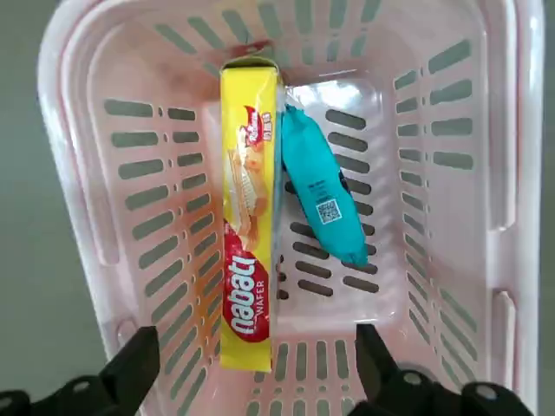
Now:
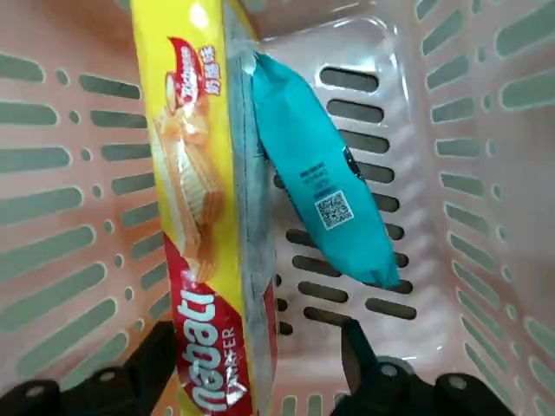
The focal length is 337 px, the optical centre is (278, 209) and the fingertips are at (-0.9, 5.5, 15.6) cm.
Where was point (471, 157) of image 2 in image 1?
[418, 186]
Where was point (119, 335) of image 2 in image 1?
[184, 284]
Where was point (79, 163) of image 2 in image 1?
[167, 169]
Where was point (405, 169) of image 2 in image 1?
[379, 186]
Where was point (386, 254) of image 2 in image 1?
[361, 244]
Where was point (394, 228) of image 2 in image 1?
[368, 227]
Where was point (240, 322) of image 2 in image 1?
[267, 278]
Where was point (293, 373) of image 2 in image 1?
[287, 327]
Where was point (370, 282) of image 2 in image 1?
[349, 262]
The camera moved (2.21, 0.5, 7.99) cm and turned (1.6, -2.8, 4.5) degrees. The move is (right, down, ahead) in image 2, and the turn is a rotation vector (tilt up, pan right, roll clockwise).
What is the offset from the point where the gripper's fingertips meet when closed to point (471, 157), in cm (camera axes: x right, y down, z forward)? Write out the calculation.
Match in image 1: (418, 186)
Lens distortion: small
Corrected for the turn = (418, 186) rotated by (-1.6, 2.8, -4.5) degrees = (435, 183)
Parallax in x = 435 - 471 = -36 px
Pixels from centre = 435 - 278 = 157 px
Depth = (focal length * move right - pixels from centre * move ahead) / parallax = (337 * 2.21 - 157 * 7.99) / (-36) = (744.77 - 1254.43) / (-36) = -509.66 / (-36) = 14.2 cm
Right of the camera = (x - centre x) * depth / focal length = (471 - 278) * 14.2 / 337 = 8.1 cm
Down from the camera = (y - centre y) * depth / focal length = (157 - 209) * 14.2 / 337 = -2.2 cm
From the fingertips = (right, down, depth) - fingertips = (8.1, -2.2, 14.2) - (-0.9, 5.5, 15.6) = (9.0, -7.7, -1.4) cm
If I closed now, would that point be between the fingertips? no
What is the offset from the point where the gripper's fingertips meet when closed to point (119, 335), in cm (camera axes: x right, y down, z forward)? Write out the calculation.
Match in image 1: (184, 284)
Lens distortion: small
Corrected for the turn = (184, 284) rotated by (-1.6, 2.8, -4.5) degrees = (207, 299)
Parallax in x = 207 - 119 = 88 px
Pixels from centre = 207 - 278 = -71 px
Depth = (focal length * move right - pixels from centre * move ahead) / parallax = (337 * 2.21 - (-71) * 7.99) / 88 = (744.77 - (-567.29)) / 88 = 1312.06 / 88 = 14.9 cm
Right of the camera = (x - centre x) * depth / focal length = (119 - 278) * 14.9 / 337 = -7.0 cm
Down from the camera = (y - centre y) * depth / focal length = (335 - 209) * 14.9 / 337 = 5.6 cm
From the fingertips = (right, down, depth) - fingertips = (-7.0, 5.6, 14.9) - (-0.9, 5.5, 15.6) = (-6.1, 0.1, -0.7) cm
If I closed now, would that point be between the fingertips? no
